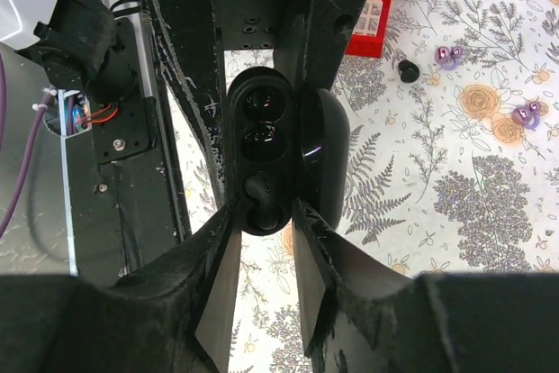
Prompt: How far ahead of your fingertips is the floral table cover @ (482, 195), counting only the way the gripper faces, in metres? Answer in a sentence.
Response: In the gripper's forward direction, the gap from the tips to the floral table cover @ (482, 195) measures 0.138 metres.

Prompt: Check: the floral table cover @ (482, 195) lies to the left of the end effector?
Response: no

